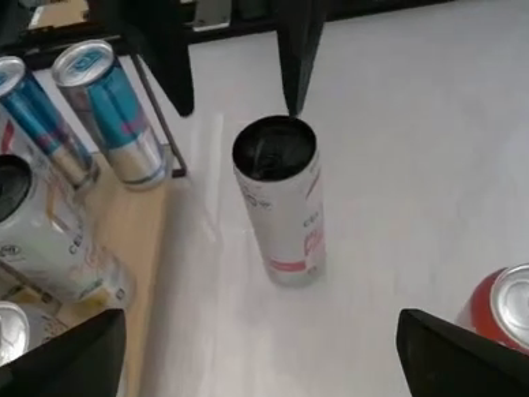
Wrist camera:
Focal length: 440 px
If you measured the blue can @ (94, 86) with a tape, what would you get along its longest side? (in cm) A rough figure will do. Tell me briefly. At its longest, the blue can @ (94, 86) measures roughly 14 centimeters.
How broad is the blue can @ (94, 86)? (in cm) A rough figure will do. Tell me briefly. For the blue can @ (94, 86), the width is 5 centimeters.
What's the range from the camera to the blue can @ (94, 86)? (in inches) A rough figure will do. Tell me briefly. The blue can @ (94, 86) lies at roughly 13 inches from the camera.
